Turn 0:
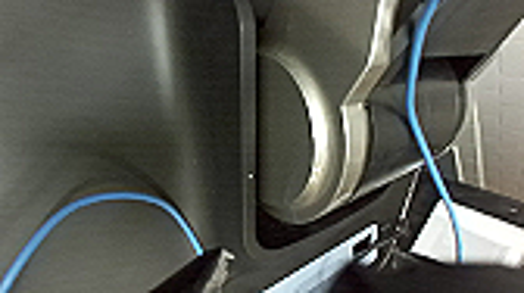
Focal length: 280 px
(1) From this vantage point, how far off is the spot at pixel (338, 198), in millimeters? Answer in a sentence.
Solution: It's about 157 mm away.
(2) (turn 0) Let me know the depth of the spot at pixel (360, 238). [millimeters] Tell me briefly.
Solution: Close to 342 mm.
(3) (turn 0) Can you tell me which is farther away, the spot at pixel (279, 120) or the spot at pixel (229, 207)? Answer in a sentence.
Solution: That would be the spot at pixel (229, 207).
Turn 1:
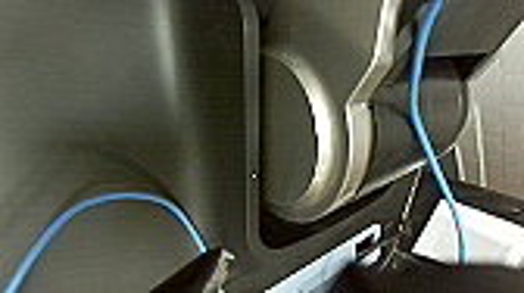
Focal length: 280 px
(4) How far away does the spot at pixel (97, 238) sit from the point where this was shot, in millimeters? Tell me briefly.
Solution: Looks like 163 mm.
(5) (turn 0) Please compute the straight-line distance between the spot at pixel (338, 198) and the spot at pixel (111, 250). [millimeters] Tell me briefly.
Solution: About 139 mm, straight-line.
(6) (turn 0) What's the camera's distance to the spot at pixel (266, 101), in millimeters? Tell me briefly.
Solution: Around 168 mm.
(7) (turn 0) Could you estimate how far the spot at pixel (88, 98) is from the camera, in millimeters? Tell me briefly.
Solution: Estimated at 150 mm.
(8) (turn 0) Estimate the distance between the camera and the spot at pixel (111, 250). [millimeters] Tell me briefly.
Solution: Maybe 168 mm.
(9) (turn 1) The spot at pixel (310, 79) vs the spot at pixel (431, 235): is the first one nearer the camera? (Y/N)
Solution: Y.
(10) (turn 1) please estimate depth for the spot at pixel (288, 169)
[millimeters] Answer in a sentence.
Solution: I'd estimate 170 mm.
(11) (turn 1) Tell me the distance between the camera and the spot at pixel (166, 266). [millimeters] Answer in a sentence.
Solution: It's 193 mm away.
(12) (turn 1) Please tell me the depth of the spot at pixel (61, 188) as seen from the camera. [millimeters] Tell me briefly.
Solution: Looks like 149 mm.
